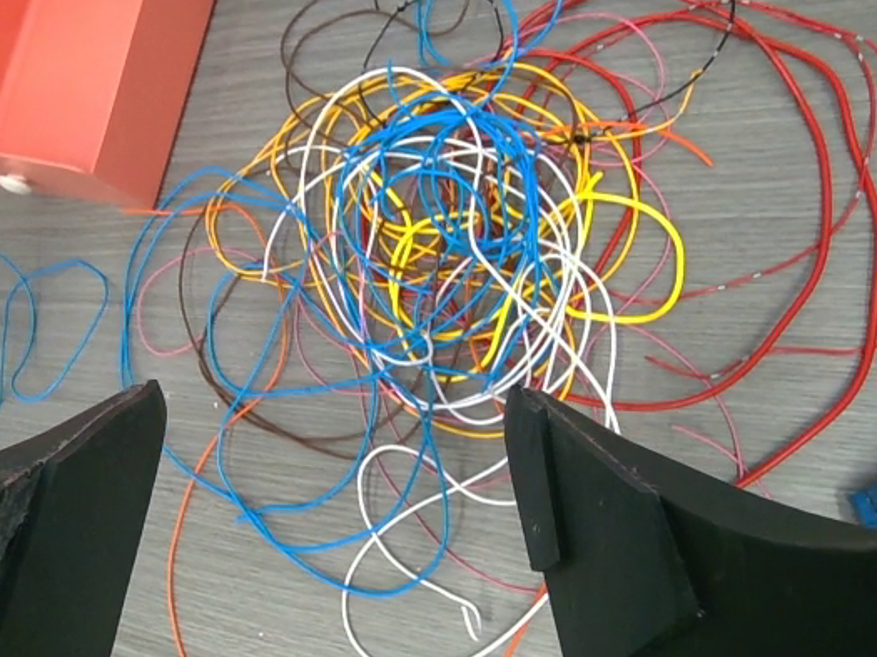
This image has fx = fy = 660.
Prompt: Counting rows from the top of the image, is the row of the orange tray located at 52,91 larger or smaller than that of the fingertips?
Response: smaller

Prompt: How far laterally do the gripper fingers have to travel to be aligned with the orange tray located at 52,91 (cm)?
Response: left 21.4 centimeters

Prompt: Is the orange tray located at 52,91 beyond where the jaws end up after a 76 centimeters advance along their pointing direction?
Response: no

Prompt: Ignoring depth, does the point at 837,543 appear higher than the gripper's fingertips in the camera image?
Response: no

